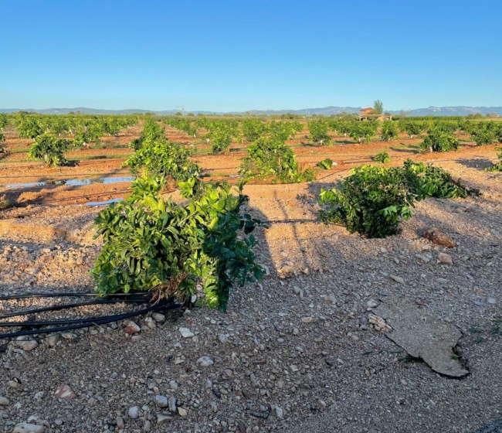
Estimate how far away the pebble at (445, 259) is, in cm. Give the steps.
Edge pixels: (437, 258), (452, 258)
Real size ≈ 22.0 cm
Apparent size = 452 - 437 = 15 px
Focal length ≈ 410 px
Depth = focal length × real size / apparent size = 410 × 22.0 / 15 = 601.3 cm
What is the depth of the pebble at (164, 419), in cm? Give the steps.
Edge pixels: (157, 418), (172, 418)
Real size ≈ 11.8 cm
Apparent size = 172 - 157 = 15 px
Depth = focal length × real size / apparent size = 410 × 11.8 / 15 = 322.5 cm
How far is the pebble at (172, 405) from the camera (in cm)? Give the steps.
Edge pixels: (171, 396), (173, 413)
Real size ≈ 13.7 cm
Apparent size = √((173 - 171)² + (413 - 396)²) = 17 px
Depth = focal length × real size / apparent size = 410 × 13.7 / 17 = 330.4 cm
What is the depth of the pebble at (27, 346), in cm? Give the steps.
Edge pixels: (17, 345), (37, 343)
Real size ≈ 18.3 cm
Apparent size = √((37 - 17)² + (345 - 343)²) = 20 px
Depth = focal length × real size / apparent size = 410 × 18.3 / 20 = 375.1 cm
